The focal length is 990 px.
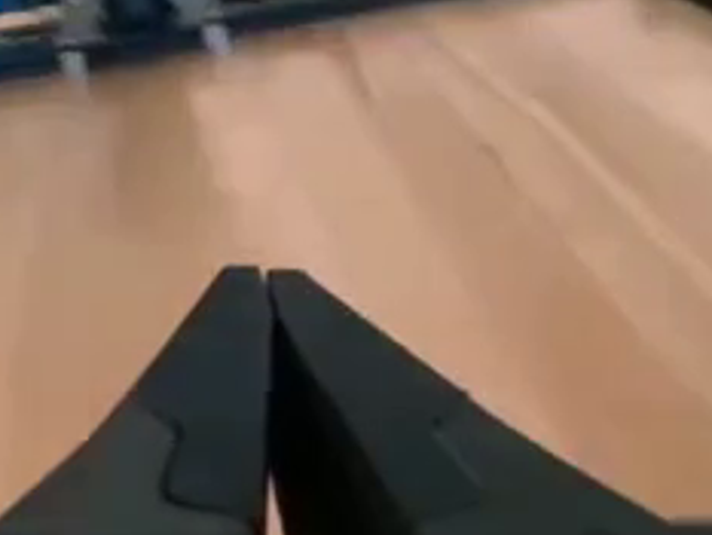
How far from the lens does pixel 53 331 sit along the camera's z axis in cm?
41.5

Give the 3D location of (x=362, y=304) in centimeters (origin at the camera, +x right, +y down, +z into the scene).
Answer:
(0.1, 1.4, 41.5)

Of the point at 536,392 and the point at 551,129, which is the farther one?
the point at 551,129

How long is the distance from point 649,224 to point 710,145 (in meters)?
0.08

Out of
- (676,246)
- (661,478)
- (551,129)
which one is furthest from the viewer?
(551,129)

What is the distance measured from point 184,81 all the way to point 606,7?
28.9cm

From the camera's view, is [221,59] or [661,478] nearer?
[661,478]

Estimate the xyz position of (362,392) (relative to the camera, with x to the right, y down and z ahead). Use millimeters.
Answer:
(0, 9, 78)

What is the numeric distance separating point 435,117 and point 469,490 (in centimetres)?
51.2

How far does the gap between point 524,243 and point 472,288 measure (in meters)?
0.04

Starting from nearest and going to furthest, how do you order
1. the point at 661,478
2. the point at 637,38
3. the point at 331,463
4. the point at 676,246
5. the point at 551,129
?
the point at 331,463 → the point at 661,478 → the point at 676,246 → the point at 551,129 → the point at 637,38

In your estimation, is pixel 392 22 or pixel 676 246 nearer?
pixel 676 246

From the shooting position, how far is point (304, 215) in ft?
1.58

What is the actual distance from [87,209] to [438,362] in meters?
0.22

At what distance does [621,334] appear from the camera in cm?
38.4

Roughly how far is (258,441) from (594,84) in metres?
0.54

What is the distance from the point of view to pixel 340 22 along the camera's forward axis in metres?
0.73

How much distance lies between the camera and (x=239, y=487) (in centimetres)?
6.2

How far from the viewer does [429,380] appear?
3.16 inches

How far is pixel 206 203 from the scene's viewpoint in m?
0.50

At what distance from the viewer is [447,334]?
1.287ft

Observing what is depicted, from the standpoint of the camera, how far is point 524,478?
66 millimetres

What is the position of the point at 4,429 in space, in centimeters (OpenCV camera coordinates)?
(-13.1, 6.1, 36.4)
